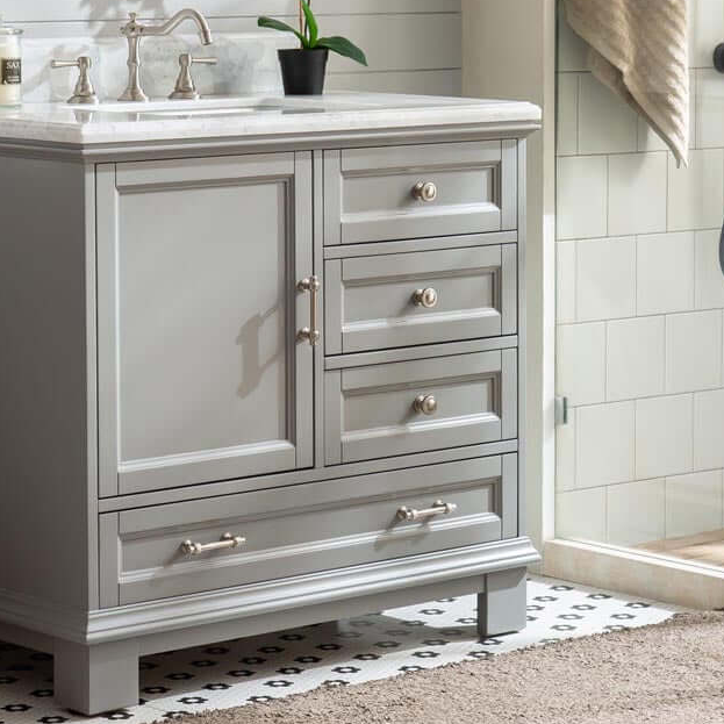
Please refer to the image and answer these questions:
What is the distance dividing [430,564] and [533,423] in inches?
23.2

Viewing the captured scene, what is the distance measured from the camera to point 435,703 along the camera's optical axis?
10.3ft

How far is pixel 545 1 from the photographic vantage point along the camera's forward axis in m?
3.85

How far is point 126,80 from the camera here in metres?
3.60

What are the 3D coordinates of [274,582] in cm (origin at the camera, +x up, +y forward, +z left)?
(-35, 326, 14)

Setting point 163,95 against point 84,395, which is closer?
point 84,395

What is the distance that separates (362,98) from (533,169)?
1.41ft

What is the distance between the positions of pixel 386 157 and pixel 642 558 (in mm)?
1006

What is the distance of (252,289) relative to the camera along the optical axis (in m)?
3.17

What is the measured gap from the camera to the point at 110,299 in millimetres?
3010

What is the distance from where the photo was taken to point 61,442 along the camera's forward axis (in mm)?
3055

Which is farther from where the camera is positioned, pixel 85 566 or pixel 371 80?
pixel 371 80

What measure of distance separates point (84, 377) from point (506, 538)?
907 millimetres

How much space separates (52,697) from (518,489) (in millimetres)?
885

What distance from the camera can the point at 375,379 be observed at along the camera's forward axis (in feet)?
10.9

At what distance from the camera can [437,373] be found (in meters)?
3.40

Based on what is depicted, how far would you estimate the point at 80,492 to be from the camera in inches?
119

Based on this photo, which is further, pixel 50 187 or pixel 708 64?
pixel 708 64

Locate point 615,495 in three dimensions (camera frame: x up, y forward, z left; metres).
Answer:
(-0.25, 3.91, -0.47)

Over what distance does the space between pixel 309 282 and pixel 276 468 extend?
30cm

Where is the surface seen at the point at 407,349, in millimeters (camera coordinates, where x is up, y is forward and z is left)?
(21, 3355, -73)
